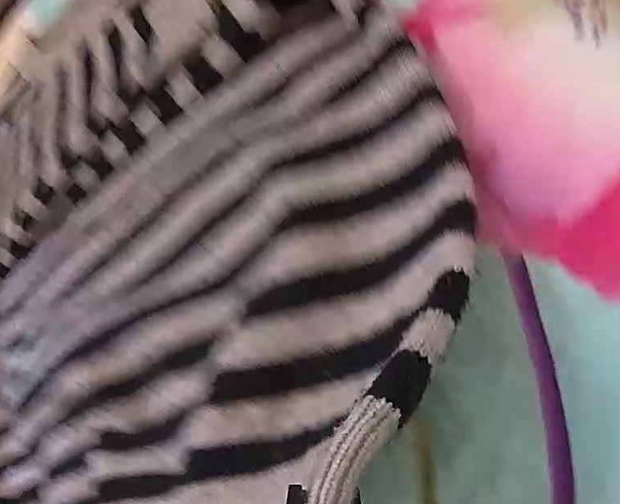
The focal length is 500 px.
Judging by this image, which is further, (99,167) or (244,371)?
(99,167)

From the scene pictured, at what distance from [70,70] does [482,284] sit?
13.98 inches

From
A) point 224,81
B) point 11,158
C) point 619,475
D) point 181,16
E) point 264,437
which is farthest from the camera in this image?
point 11,158

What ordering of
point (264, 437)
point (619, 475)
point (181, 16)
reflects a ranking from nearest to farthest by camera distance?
point (619, 475), point (264, 437), point (181, 16)

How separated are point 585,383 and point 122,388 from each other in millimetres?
185

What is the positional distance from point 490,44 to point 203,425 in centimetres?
18.9

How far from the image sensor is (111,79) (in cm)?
31.2

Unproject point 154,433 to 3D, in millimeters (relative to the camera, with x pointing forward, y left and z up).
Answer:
(187, 65, -72)

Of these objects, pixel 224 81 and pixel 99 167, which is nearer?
pixel 224 81

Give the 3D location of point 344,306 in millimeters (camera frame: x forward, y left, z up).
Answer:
(154, -11, -17)

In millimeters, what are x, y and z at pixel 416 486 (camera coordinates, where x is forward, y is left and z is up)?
(147, -35, -75)

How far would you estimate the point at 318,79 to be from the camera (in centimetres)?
21.6

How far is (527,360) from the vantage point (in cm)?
14.4

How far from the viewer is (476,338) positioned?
15.5 centimetres

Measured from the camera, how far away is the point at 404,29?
8.28 inches

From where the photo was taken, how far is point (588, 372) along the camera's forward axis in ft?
0.433

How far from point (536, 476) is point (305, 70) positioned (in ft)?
0.628

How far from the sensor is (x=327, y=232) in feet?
0.541

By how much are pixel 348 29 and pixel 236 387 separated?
0.536ft

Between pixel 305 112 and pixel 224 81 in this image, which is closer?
pixel 305 112

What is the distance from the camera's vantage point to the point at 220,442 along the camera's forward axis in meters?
0.166

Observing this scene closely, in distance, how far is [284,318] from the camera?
0.162m

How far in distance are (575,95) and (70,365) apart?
0.258 m
